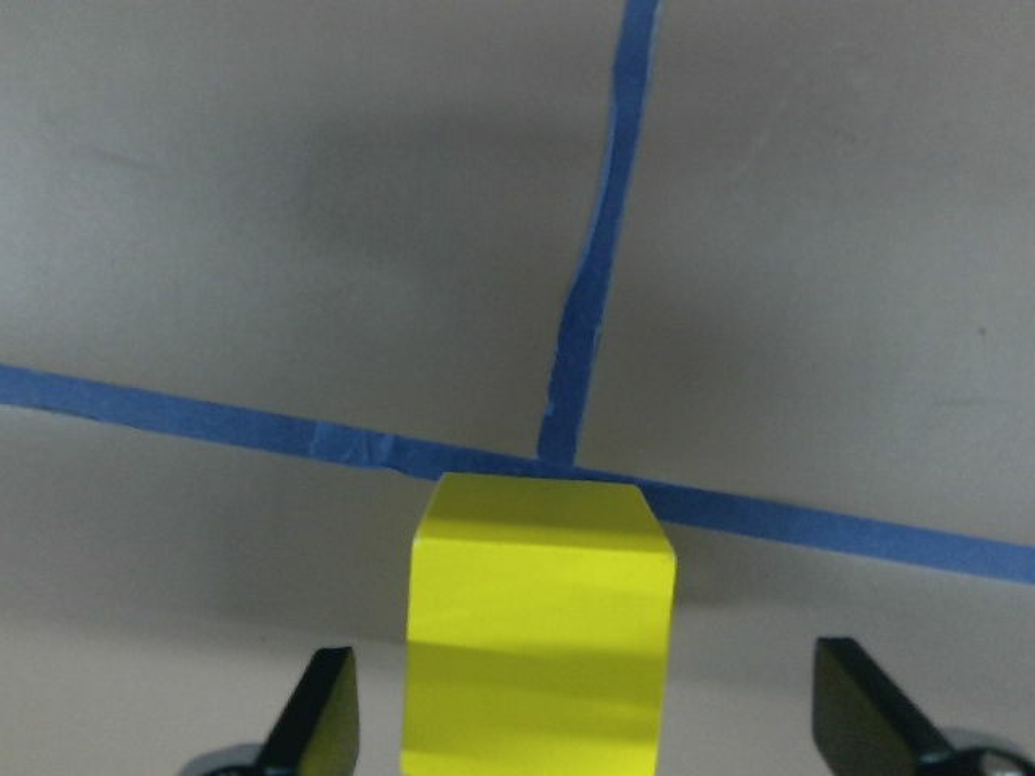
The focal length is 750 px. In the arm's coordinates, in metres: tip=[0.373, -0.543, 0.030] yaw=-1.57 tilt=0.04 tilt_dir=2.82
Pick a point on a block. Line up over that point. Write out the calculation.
Block: pixel (542, 632)
Going straight down, the gripper lands at: (579, 659)
Offset right in the image ≈ -0.009 m
Offset up in the image ≈ 0.013 m
Image right, in the arm's axes = (cos(yaw), sin(yaw)) = (cos(-1.57), sin(-1.57)) = (0.001, -1.000)
Image up, in the arm's axes = (-sin(yaw), cos(yaw)) = (1.000, 0.001)
Move = offset right · image right + offset up · image up = -0.009 · (0.001, -1.000) + 0.013 · (1.000, 0.001) = (0.013, 0.009) m
Target = tip + move = (0.373, -0.543) + (0.013, 0.009) = (0.386, -0.534) m
Length of the move = √(0.013² + 0.009²) = 0.016 m
Lined up before the move (within 0.02 m)? 0.016 < 0.02, so yes
